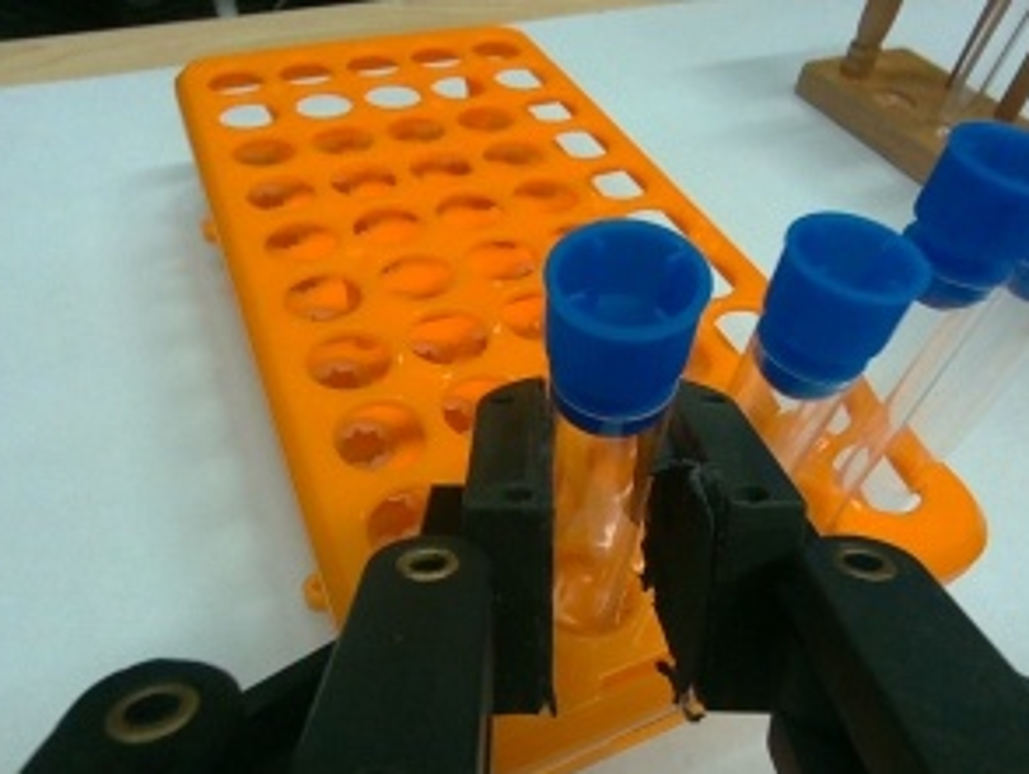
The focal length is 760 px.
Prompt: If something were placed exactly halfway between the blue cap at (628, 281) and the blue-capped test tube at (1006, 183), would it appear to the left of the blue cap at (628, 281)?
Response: no

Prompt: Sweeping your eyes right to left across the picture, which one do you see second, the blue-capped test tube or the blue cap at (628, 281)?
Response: the blue cap

